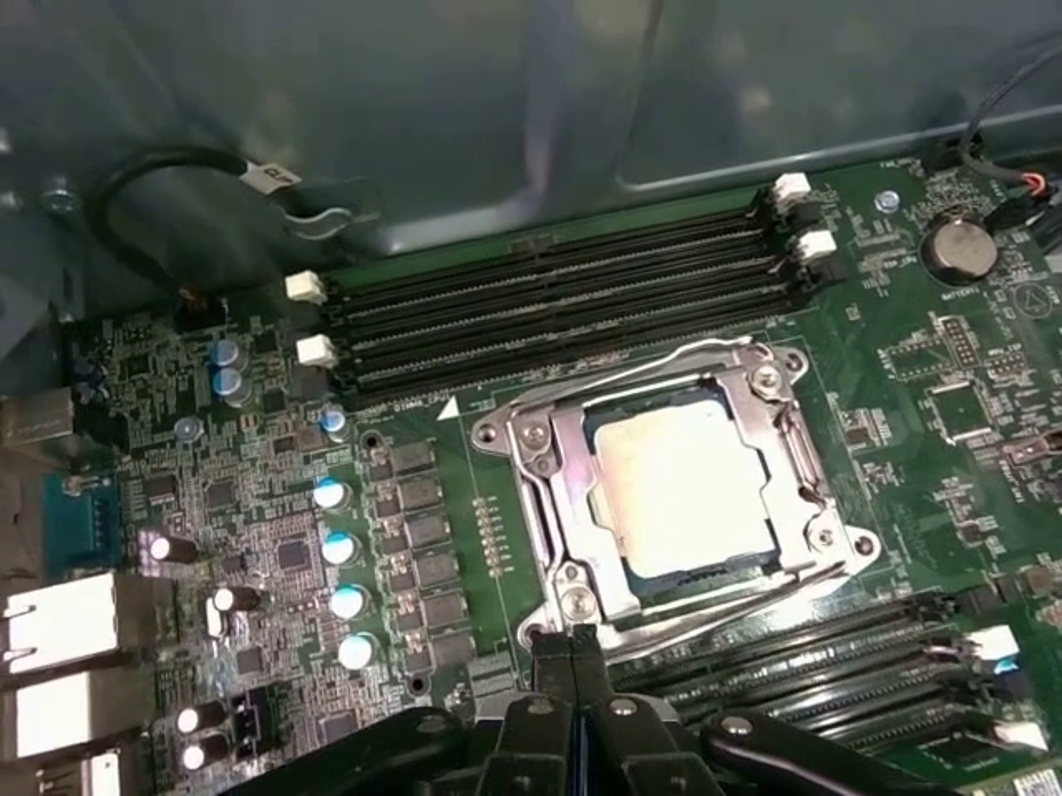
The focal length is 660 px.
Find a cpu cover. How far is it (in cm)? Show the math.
Position in the image: (556, 499)
Opposite edges: (531, 541), (814, 446)
Size in the image = sqrt((814 - 531)**2 + (541 - 446)**2) = 299 px
Physical size ~ 8.4 cm
Depth = focal length * physical size / size in the image = 660 * 8.4 / 299 = 18.5 cm
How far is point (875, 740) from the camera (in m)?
0.16
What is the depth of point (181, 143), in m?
0.15
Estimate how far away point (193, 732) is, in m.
0.15
